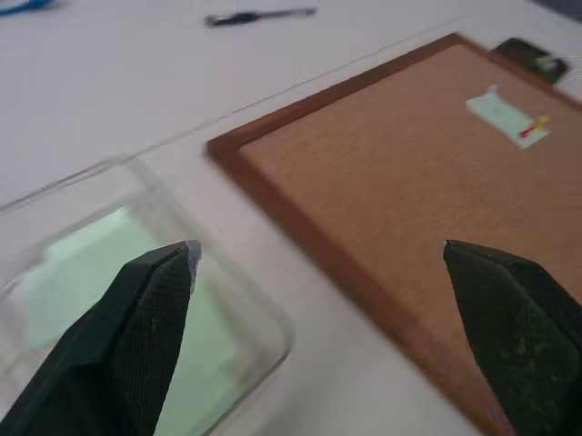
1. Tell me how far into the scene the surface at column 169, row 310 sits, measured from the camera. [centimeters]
About 8.3 centimeters
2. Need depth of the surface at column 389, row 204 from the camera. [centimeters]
About 27.3 centimeters
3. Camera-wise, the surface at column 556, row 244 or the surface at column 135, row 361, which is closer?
The surface at column 135, row 361
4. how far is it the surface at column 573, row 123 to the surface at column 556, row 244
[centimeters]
About 20.4 centimeters
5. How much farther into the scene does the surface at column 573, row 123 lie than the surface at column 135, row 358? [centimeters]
About 32.7 centimeters
